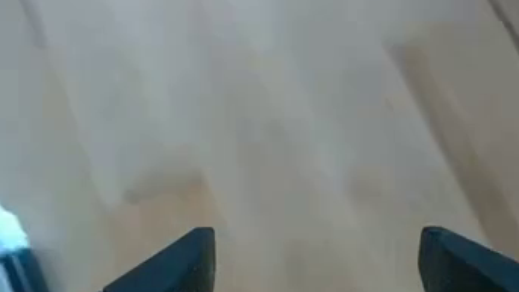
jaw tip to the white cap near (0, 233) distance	6 inches.
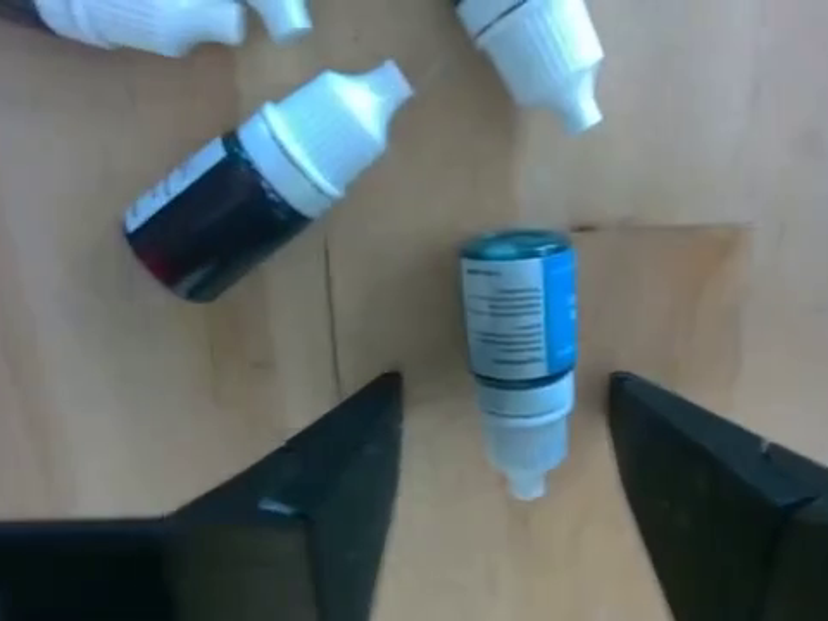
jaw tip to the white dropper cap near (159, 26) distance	3 inches.
